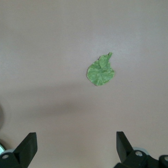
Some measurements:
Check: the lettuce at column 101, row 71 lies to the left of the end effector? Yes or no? no
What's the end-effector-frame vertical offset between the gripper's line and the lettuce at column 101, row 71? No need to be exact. up: 3 inches
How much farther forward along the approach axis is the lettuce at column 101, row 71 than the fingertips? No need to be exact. 17 inches
